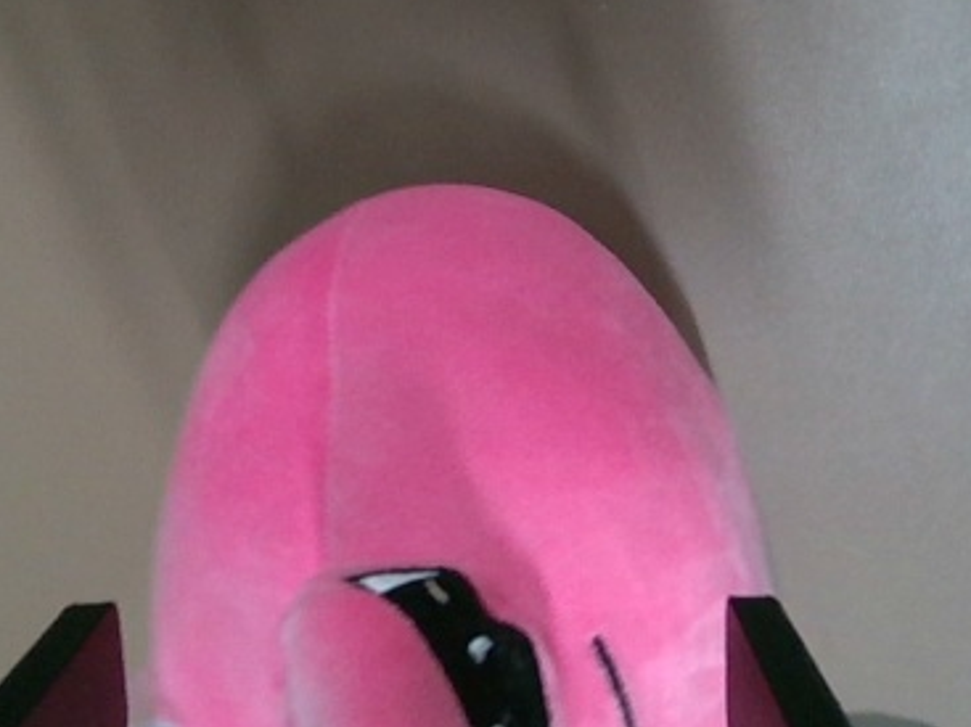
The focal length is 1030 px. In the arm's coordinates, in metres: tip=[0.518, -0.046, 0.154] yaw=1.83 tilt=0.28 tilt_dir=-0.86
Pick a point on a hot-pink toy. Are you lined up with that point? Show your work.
Hot-pink toy: pixel (461, 537)
Where the gripper would land: (425, 617)
Offset right in the image ≈ 0.000 m
Offset up in the image ≈ 0.002 m
Image right, in the arm's axes = (cos(yaw), sin(yaw)) = (cos(1.83), sin(1.83)) = (-0.256, 0.967)
Image up, in the arm's axes = (-sin(yaw), cos(yaw)) = (-0.967, -0.256)
Move = offset right × image right + offset up × image up = 0.000 × (-0.256, 0.967) + 0.002 × (-0.967, -0.256) = (-0.002, -0.001) m
Goal = tip + move = (0.518, -0.046) + (-0.002, -0.001) = (0.516, -0.047) m
Length of the move = √((-0.002)² + (-0.001)²) = 0.002 m
Lined up (within 0.02 m)? 0.002 < 0.02, so yes
